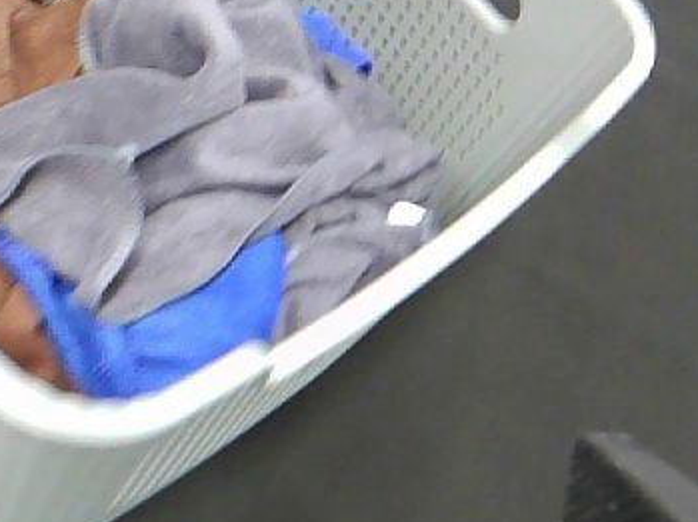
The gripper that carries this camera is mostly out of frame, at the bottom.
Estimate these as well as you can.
how far forward must the claw go to be level with the greyish-lavender towel at (187, 133)
Give it in mm.

Around 358 millimetres.

Would the tool's pointing direction hit within 41 millimetres of the greyish-lavender towel at (187, 133)? Answer yes or no.

No.

